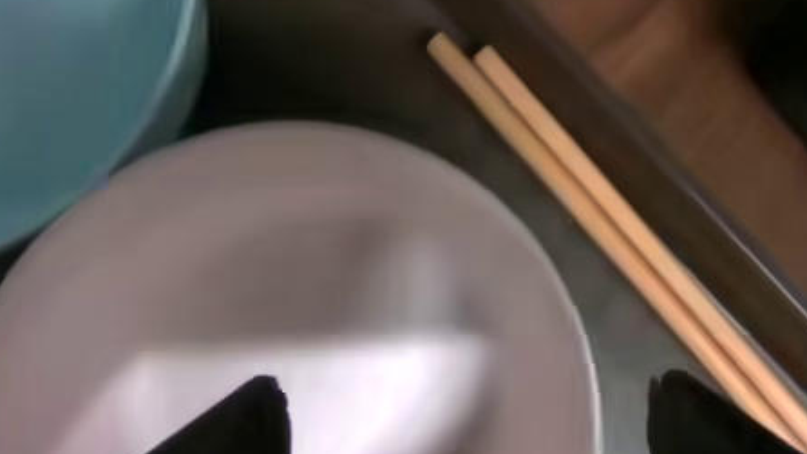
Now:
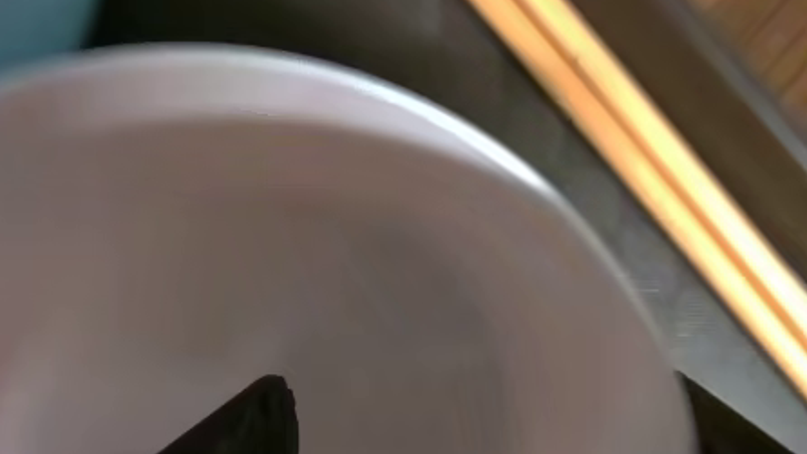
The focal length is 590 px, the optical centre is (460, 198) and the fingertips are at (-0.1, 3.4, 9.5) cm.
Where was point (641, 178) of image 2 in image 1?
[578, 205]
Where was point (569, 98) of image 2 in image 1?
[524, 150]
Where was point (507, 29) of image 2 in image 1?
[481, 102]
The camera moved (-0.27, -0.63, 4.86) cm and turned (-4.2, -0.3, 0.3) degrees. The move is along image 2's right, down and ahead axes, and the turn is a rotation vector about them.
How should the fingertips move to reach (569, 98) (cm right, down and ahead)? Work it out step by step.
Match in image 1: (524, 150)
Lens distortion: small
With the camera's turn undone = (524, 150) rotated by (4.2, 0.3, -0.3) degrees = (527, 106)
Disparity in x = 527 − 569 = -42 px
Pixels from centre = 527 − 460 = 67 px
Depth = (focal length × move right − pixels from centre × move ahead) ÷ disparity = (590 × (-0.27) − 67 × 4.86) ÷ (-42) = (-159.3 − 325.62) ÷ (-42) = -484.92 ÷ (-42) = 11.5 cm
Right of the camera = (x − centre x) × depth ÷ focal length = (569 − 460) × 11.5 ÷ 590 = 2.1 cm
Down from the camera = (y − centre y) × depth ÷ focal length = (98 − 198) × 11.5 ÷ 590 = -1.9 cm
From the fingertips = (right, down, depth) − fingertips = (2.1, -1.9, 11.5) − (-0.1, 3.4, 9.5) = (2.2, -5.3, 2.0) cm
Is that point where the fingertips would close? no
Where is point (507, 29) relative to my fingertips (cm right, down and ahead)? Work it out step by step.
Match in image 1: (481, 102)
Lens distortion: small
With the camera's turn undone = (481, 102) rotated by (4.2, 0.3, -0.3) degrees = (484, 57)
Disparity in y = 57 − 29 = 28 px
Pixels from centre = 57 − 198 = -141 px
Depth = (focal length × move down − pixels from centre × move ahead) ÷ disparity = (590 × (-0.63) − (-141) × 4.86) ÷ 28 = (-371.7 − (-685.26)) ÷ 28 = 313.56 ÷ 28 = 11.2 cm
Right of the camera = (x − centre x) × depth ÷ focal length = (507 − 460) × 11.2 ÷ 590 = 0.9 cm
Down from the camera = (y − centre y) × depth ÷ focal length = (29 − 198) × 11.2 ÷ 590 = -3.2 cm
From the fingertips = (right, down, depth) − fingertips = (0.9, -3.2, 11.2) − (-0.1, 3.4, 9.5) = (1.0, -6.6, 1.7) cm
Is that point where the fingertips would close? no
